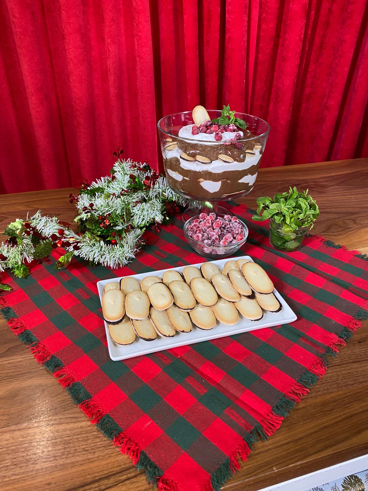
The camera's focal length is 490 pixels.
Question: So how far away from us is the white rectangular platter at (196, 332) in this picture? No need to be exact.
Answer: 757 mm

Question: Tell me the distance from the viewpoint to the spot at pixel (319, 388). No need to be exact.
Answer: 705 mm

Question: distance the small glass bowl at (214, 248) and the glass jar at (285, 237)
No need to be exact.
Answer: 143 mm

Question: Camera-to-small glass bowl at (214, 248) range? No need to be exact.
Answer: 907 mm

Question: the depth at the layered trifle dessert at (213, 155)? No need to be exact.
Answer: 828 mm

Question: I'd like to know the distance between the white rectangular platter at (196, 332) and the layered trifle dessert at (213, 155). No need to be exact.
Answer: 298 mm

